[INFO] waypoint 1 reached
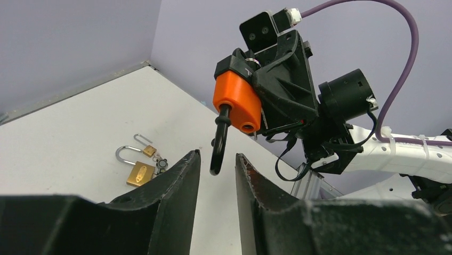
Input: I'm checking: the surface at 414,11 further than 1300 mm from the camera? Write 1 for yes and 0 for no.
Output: 0
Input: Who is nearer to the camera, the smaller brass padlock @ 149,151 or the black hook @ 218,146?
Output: the black hook
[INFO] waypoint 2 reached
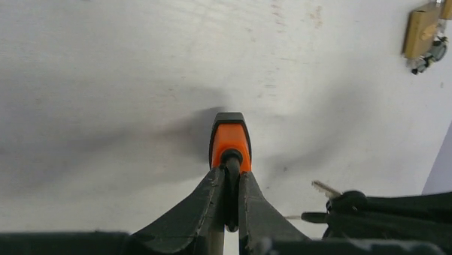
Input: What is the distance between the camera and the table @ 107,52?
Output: 152 mm
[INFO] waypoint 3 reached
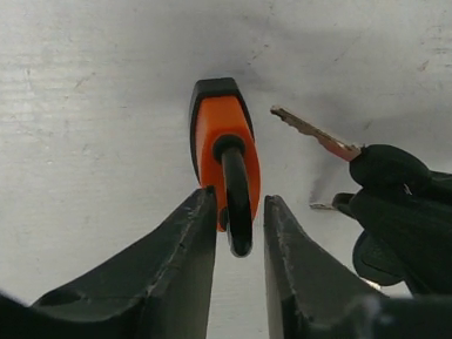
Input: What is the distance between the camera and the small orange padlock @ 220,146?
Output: 162 mm
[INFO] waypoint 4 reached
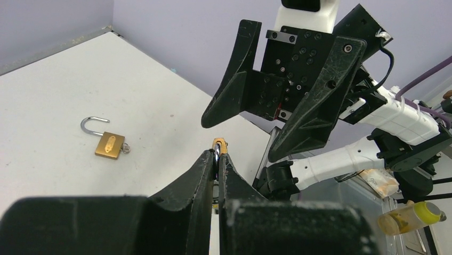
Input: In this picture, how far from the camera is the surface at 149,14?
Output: 797 mm
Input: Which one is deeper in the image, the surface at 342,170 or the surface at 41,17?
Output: the surface at 41,17
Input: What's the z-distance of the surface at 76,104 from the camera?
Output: 605 mm
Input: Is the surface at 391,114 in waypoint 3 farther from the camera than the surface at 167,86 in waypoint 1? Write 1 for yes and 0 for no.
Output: 0
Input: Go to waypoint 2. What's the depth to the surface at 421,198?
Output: 208 mm
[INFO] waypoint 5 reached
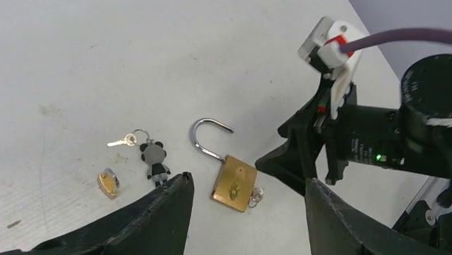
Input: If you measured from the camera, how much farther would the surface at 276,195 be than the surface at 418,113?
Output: 287 mm
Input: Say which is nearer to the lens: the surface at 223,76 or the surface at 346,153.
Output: the surface at 346,153
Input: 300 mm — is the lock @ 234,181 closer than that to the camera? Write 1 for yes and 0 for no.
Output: 0
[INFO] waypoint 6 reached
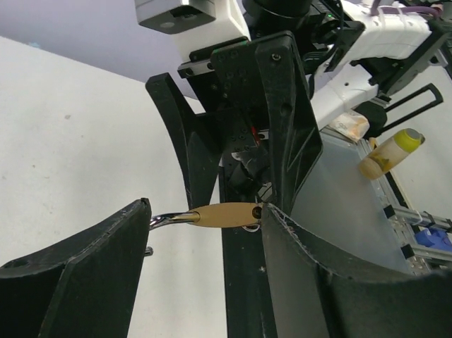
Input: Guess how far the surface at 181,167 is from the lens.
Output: 246 mm
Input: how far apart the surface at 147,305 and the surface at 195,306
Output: 75 mm
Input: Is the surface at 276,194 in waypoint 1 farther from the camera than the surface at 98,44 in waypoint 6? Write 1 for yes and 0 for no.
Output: 0
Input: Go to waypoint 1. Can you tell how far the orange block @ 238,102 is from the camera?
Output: 153 mm
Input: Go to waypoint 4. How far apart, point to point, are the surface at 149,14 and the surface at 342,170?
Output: 775 mm
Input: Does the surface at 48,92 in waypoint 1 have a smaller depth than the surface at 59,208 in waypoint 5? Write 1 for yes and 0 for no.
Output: 0
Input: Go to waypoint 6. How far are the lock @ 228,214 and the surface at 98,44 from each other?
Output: 659 mm
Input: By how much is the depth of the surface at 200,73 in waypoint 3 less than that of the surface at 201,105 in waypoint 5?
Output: 301 mm
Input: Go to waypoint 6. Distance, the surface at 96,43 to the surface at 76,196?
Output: 406 mm
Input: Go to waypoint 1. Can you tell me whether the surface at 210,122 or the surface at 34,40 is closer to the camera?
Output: the surface at 34,40
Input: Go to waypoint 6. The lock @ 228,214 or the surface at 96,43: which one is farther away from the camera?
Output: the surface at 96,43
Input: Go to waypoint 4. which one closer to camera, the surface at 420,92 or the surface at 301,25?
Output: the surface at 301,25
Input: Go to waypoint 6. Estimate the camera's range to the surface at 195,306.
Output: 469 mm
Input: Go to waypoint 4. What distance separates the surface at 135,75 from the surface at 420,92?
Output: 882 mm
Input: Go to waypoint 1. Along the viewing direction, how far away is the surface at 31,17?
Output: 491 mm
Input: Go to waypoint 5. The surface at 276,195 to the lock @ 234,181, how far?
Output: 78 mm
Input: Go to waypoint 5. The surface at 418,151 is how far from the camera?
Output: 257 mm
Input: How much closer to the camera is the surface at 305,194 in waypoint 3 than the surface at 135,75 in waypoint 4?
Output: 529 mm
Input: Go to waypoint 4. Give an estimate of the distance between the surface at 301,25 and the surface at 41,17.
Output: 719 mm
